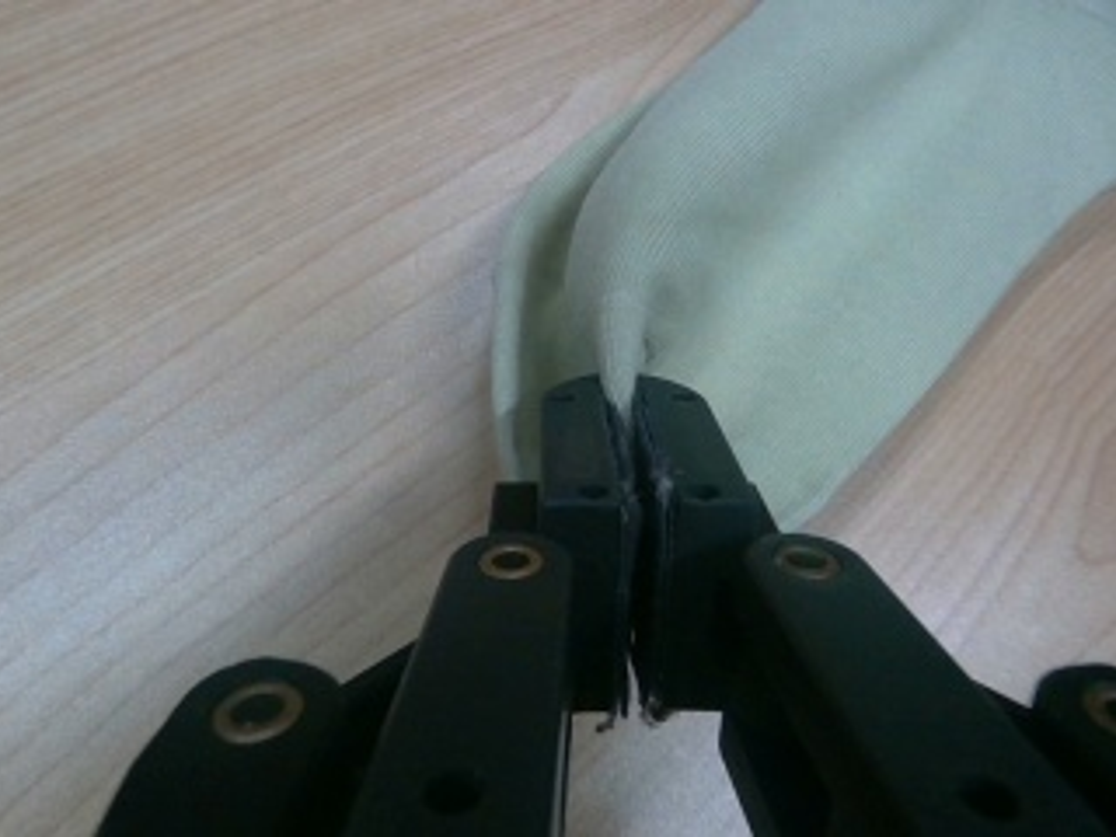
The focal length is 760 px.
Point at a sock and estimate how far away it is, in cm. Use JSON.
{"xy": [772, 242], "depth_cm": 12.3}
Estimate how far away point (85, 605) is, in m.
0.110
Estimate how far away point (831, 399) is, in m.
0.118
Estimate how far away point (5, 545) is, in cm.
11.1
